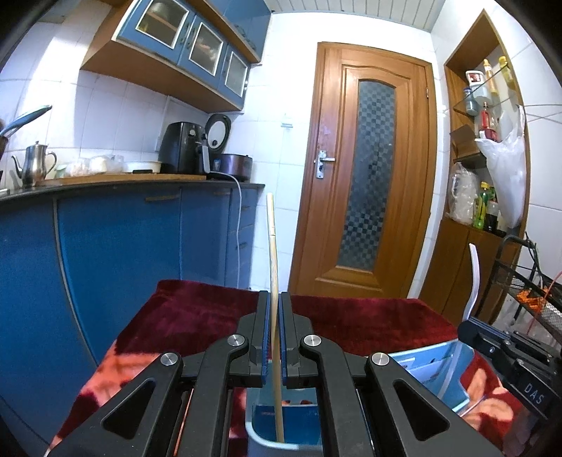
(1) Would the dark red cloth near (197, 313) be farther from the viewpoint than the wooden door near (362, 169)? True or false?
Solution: false
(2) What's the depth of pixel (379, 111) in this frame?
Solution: 110.3 cm or so.
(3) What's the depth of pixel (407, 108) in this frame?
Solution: Maybe 103.5 cm.
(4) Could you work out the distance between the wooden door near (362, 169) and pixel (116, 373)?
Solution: About 141.2 cm, straight-line.
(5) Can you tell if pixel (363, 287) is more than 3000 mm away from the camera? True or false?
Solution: false
